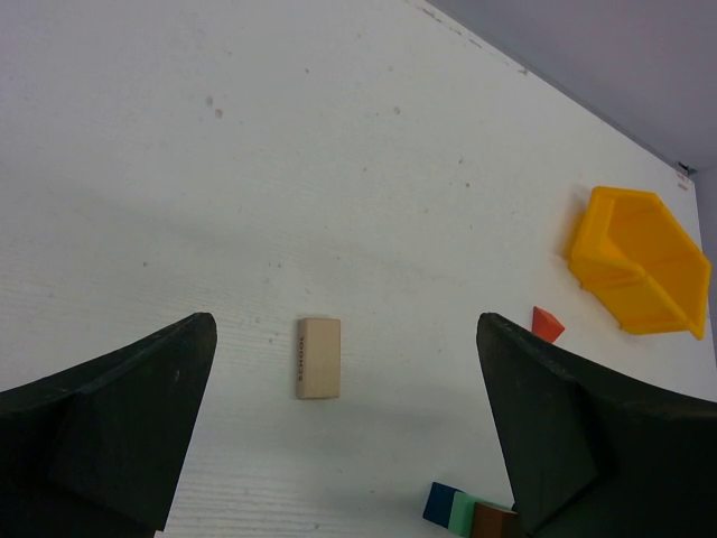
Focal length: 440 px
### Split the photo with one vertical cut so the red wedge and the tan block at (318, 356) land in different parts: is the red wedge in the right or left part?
right

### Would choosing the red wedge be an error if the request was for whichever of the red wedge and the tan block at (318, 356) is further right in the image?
no

